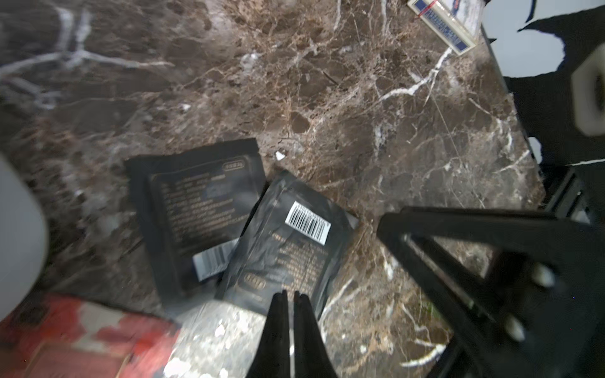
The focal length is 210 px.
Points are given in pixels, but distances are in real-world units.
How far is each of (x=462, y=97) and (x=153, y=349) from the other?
0.35 m

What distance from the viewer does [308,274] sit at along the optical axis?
157mm

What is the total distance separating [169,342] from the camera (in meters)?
0.12

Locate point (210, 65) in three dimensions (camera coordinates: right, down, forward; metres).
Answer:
(-0.060, -0.076, 0.145)

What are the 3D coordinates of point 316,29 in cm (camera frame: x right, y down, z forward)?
(1.6, -12.2, 17.9)

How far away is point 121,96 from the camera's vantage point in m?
0.12

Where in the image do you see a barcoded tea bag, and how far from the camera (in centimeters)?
(295, 248), 15.5 centimeters

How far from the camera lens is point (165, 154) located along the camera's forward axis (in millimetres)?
131

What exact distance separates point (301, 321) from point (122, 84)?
0.504 ft

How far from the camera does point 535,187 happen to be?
0.29 meters

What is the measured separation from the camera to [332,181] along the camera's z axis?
0.17 m

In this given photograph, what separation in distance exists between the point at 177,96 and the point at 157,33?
3.9 centimetres

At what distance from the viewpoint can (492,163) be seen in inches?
10.08

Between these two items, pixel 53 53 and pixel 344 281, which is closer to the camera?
pixel 53 53

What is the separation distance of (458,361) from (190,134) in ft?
0.96

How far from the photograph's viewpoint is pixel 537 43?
0.979 feet

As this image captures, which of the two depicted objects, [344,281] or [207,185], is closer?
[207,185]
